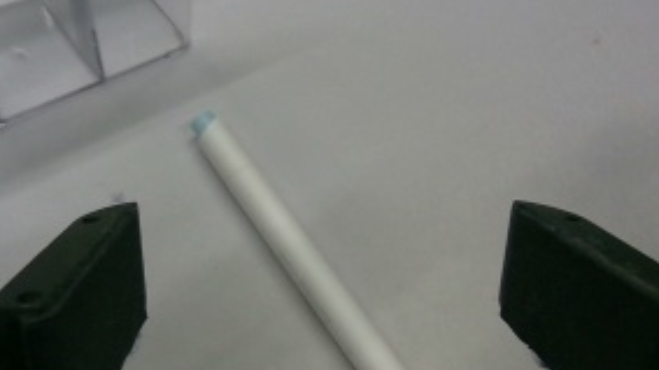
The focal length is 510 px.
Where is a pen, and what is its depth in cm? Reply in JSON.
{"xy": [327, 289], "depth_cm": 16.3}
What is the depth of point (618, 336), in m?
0.073
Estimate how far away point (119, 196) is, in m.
0.178
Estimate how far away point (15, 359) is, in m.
0.064
